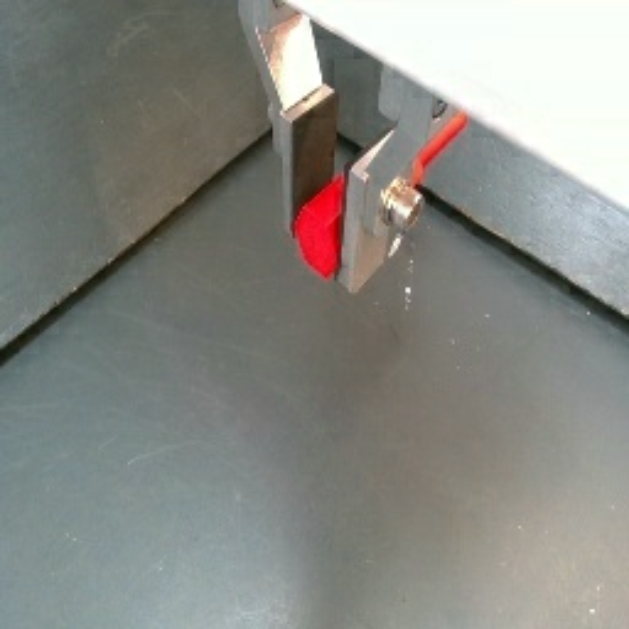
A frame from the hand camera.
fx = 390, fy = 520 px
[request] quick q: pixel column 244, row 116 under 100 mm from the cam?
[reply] no
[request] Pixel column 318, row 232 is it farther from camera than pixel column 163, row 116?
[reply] no
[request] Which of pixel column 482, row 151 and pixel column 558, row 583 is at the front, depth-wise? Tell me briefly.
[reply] The nearer one is pixel column 558, row 583.
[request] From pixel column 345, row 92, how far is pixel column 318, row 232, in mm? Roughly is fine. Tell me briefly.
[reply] I'd say 169 mm.
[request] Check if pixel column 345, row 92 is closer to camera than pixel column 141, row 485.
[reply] no
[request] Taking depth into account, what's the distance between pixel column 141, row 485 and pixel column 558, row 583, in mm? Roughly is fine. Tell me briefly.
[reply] ~177 mm
